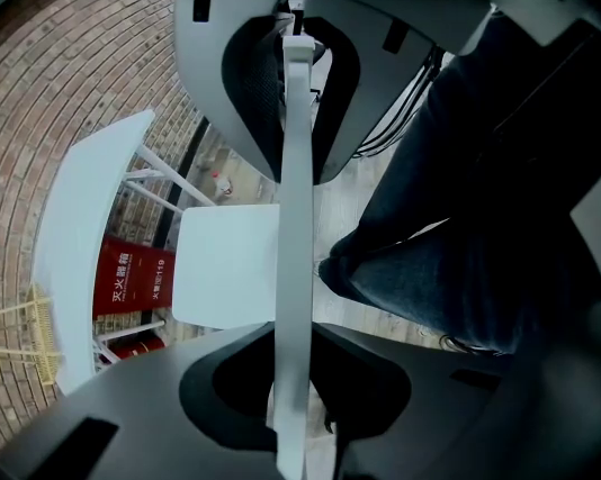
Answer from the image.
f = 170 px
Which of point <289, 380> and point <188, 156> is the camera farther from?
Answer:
point <188, 156>
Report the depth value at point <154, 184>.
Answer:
about 77.9 centimetres
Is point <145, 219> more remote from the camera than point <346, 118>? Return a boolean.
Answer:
true
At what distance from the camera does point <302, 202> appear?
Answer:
about 9.7 centimetres
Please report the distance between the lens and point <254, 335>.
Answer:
about 7.8 centimetres
